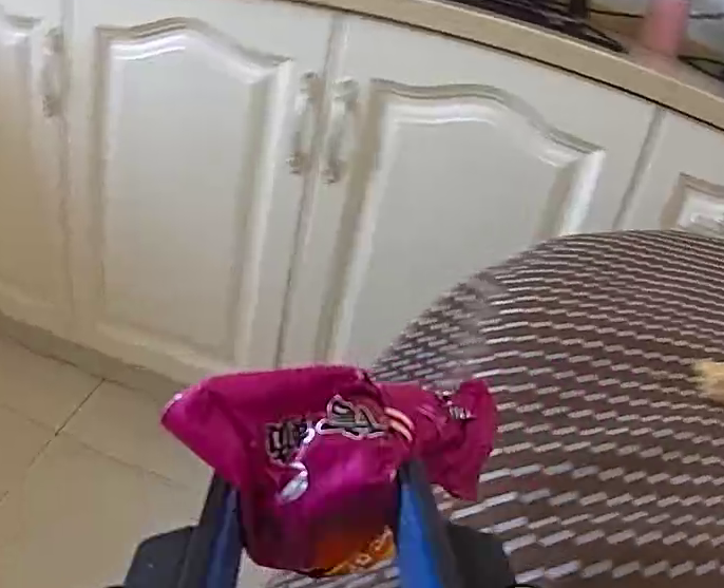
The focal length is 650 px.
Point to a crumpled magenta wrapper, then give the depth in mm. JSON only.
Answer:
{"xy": [332, 458], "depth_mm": 112}

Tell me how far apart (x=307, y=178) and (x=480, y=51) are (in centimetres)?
28.6

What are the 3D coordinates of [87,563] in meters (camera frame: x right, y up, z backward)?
(-0.402, -0.398, -0.840)

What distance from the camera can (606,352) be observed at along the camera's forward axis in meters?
0.289

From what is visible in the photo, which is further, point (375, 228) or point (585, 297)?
point (375, 228)

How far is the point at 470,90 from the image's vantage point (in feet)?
2.459

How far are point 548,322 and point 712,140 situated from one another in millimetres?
561

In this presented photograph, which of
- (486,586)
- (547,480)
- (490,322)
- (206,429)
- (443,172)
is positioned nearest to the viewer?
(486,586)

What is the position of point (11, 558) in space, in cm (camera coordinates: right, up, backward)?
(-51.6, -39.2, -80.3)

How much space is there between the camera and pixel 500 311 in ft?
1.020

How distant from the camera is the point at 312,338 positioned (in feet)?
3.238

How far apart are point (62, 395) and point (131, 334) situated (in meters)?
0.201

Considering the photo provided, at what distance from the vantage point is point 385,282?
0.908 meters

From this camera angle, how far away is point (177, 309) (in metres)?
1.022

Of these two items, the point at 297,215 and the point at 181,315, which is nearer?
the point at 297,215

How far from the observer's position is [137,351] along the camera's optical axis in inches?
43.09

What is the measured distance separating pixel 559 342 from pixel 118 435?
961 millimetres

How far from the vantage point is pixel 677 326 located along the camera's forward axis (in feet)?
1.074
